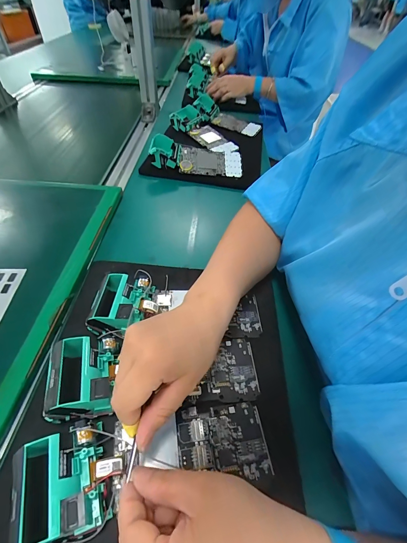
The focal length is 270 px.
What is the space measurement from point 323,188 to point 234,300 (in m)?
0.14

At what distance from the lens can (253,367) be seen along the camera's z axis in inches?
11.17

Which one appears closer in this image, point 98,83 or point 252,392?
point 252,392

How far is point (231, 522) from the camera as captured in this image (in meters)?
0.16

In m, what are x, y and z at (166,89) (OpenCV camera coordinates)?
(-0.117, -0.580, 0.861)

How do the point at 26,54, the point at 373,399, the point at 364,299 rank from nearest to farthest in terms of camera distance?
the point at 373,399
the point at 364,299
the point at 26,54

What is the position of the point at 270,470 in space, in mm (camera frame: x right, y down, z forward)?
(56, 168, 228)

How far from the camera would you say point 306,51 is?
2.296 feet

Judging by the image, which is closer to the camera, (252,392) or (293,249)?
(252,392)

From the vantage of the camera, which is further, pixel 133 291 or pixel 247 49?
pixel 247 49

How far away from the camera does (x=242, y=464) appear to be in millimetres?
230

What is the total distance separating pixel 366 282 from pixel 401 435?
10.0 centimetres

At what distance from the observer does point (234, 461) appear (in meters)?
0.23

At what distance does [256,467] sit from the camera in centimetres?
22.8

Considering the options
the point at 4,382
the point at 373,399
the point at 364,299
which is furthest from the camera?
the point at 4,382

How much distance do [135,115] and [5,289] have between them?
972 mm

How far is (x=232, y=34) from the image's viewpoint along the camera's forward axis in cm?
126.7

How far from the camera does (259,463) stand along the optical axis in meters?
0.23

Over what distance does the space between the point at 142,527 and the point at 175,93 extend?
979 mm

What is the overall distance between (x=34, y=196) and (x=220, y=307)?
1.331 ft

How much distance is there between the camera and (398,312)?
171mm

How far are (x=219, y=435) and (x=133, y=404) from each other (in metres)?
0.10

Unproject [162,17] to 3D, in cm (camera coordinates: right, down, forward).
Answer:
(-17.6, -108.1, 115.1)
